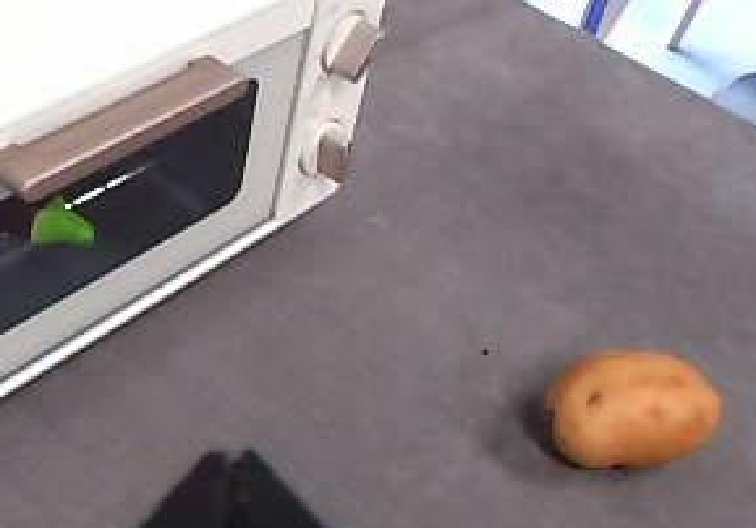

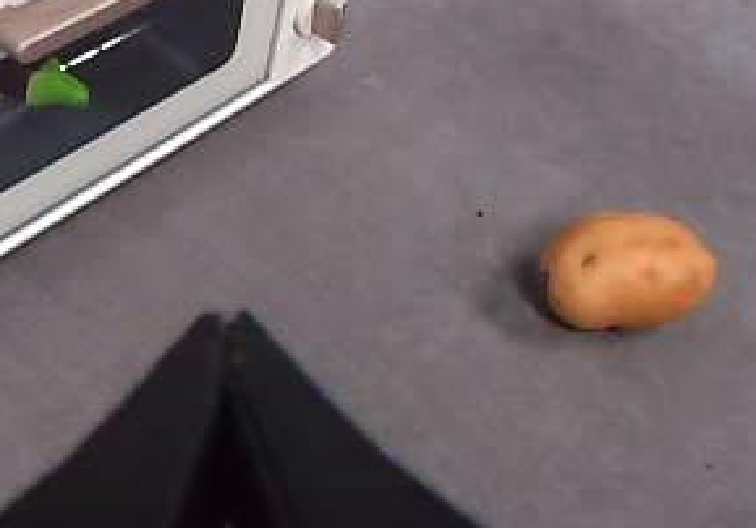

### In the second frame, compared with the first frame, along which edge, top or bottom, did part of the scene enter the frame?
Bottom

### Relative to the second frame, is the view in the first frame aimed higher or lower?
Higher

